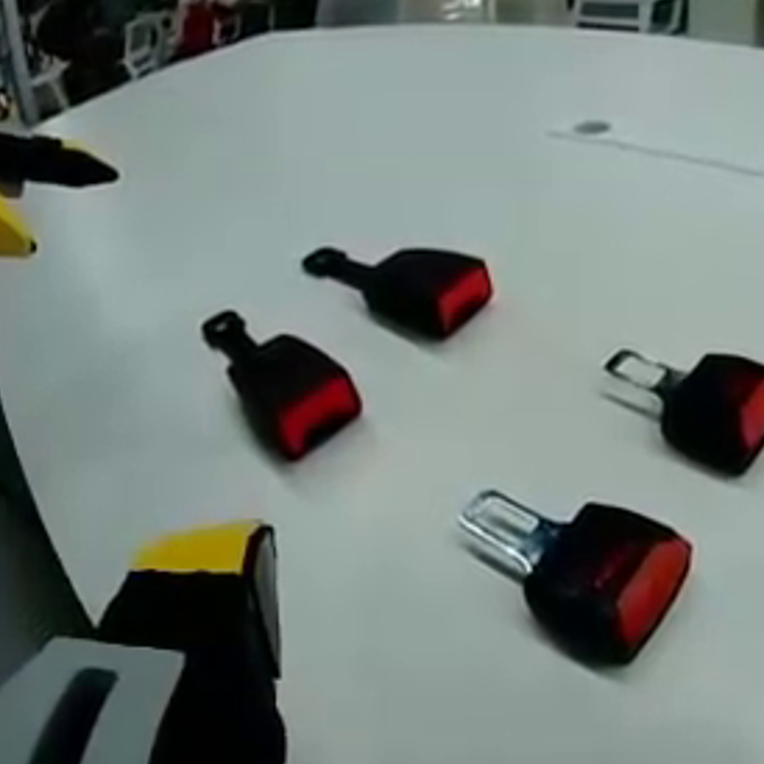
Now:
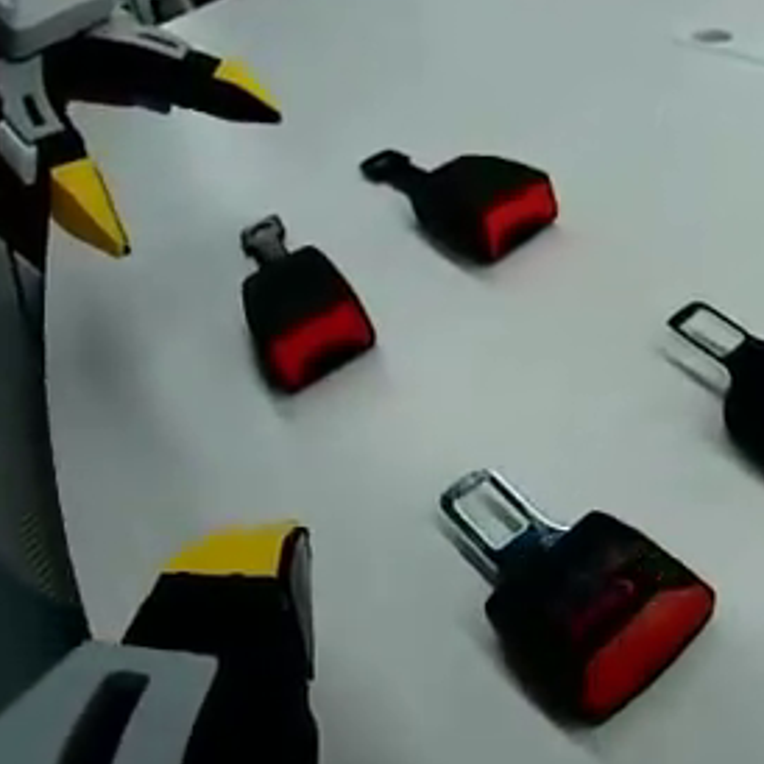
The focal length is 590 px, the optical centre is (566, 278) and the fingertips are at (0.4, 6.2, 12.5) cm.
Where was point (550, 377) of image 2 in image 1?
[518, 420]
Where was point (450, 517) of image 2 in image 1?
[468, 531]
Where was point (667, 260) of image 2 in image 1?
[591, 321]
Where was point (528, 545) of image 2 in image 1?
[541, 539]
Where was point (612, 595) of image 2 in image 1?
[619, 555]
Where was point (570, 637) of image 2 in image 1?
[593, 596]
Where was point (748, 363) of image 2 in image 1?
[673, 389]
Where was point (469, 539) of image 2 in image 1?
[488, 547]
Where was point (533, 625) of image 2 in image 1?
[560, 598]
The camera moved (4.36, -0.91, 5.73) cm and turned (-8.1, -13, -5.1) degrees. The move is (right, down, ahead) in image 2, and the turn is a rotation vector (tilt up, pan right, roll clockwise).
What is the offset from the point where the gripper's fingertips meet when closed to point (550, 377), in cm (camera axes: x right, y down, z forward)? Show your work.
In image 1: (518, 420)
Lens distortion: small
Corrected for the turn = (518, 420) rotated by (8.1, 13, 5.1) degrees = (644, 336)
Shift in x = 644 - 550 = 94 px
Pixels from centre = 644 - 566 = 78 px
Depth = (focal length * move right - pixels from centre * move ahead) / shift = (590 * 4.36 - 78 * 5.73) / 94 = (2572.4 - 446.94) / 94 = 2125.46 / 94 = 22.6 cm
Right of the camera = (x - centre x) * depth / focal length = (550 - 566) * 22.6 / 590 = -0.6 cm
Down from the camera = (y - centre y) * depth / focal length = (377 - 278) * 22.6 / 590 = 3.8 cm
Offset = (right, down, depth) - fingertips = (-0.6, 3.8, 22.6) - (0.4, 6.2, 12.5) = (-1.0, -2.4, 10.1) cm
Between the fingers? no
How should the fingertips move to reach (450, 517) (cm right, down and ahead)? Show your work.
In image 1: (468, 531)
Lens distortion: large, but it has little effect on this depth
Corrected for the turn = (468, 531) rotated by (8.1, 13, 5.1) degrees = (587, 431)
Shift in x = 587 - 450 = 137 px
Pixels from centre = 587 - 566 = 21 px
Depth = (focal length * move right - pixels from centre * move ahead) / shift = (590 * 4.36 - 21 * 5.73) / 137 = (2572.4 - 120.33) / 137 = 2452.07 / 137 = 17.9 cm
Right of the camera ≈ -3.8 cm
Down from the camera ≈ 7.8 cm
Offset = (right, down, depth) - fingertips = (-3.8, 7.8, 17.9) - (0.4, 6.2, 12.5) = (-4.2, 1.6, 5.4) cm
Between the fingers? no
